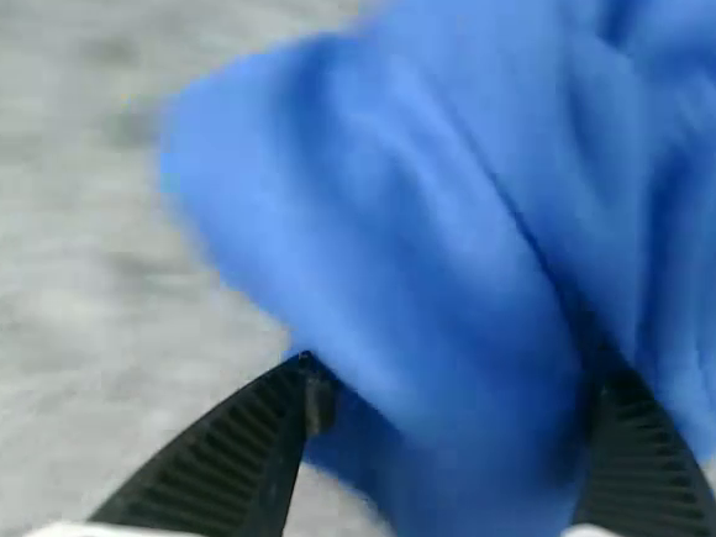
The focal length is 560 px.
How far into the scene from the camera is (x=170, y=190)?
0.12 m

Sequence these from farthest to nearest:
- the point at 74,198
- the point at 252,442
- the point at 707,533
the point at 74,198 → the point at 252,442 → the point at 707,533

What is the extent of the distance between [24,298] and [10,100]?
0.133ft

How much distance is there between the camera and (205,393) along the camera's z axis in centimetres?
12.8

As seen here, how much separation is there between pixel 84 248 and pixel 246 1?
0.201 feet

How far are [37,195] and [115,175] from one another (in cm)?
1.6

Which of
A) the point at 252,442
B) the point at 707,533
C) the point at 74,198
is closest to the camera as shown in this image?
the point at 707,533

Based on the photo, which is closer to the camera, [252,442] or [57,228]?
[252,442]

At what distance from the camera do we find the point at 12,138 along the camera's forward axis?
0.376 feet

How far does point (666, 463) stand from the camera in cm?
9.1

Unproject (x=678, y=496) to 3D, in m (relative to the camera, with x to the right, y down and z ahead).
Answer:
(0.049, 0.035, 0.083)

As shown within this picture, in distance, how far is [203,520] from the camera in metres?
0.08

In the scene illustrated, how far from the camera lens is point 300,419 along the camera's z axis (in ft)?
0.37

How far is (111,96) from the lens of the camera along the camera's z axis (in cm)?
11.5

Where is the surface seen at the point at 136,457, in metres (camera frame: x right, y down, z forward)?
(-0.051, 0.043, 0.129)

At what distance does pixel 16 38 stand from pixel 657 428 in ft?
0.47

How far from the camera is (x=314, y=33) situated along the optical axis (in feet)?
0.38

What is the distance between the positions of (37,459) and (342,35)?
4.51 inches

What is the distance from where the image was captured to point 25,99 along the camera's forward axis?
0.11m

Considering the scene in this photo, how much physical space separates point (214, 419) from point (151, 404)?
0.04m

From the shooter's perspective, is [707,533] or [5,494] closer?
[707,533]

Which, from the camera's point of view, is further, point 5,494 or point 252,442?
point 5,494

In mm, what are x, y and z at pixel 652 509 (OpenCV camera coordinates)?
(43, 36, 81)
